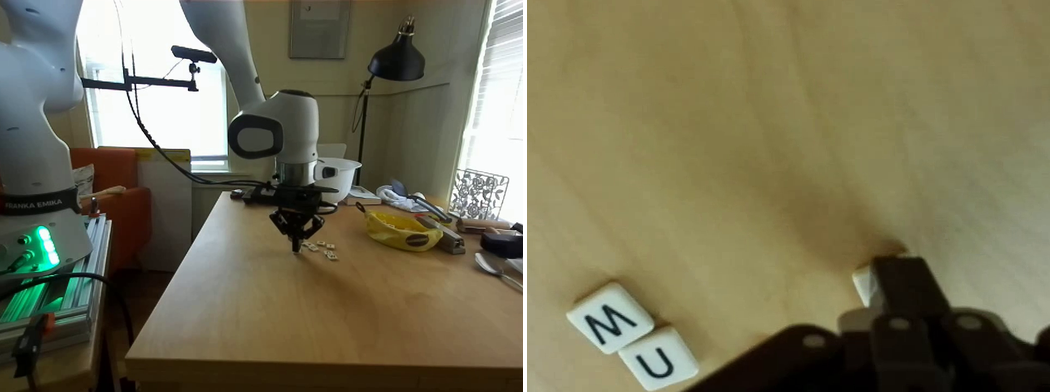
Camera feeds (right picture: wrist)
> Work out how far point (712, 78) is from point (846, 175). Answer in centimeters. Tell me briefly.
Around 4.3 centimeters.
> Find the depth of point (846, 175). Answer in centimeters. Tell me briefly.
16.2 centimeters from the camera.
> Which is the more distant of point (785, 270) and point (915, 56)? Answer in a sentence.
Point (785, 270) is farther.
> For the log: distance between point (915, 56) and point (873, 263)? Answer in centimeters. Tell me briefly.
Roughly 5.5 centimeters.
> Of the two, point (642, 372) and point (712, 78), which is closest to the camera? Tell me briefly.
Should be point (712, 78).
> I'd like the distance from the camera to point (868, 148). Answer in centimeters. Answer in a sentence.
The camera is 15.9 centimeters from point (868, 148).
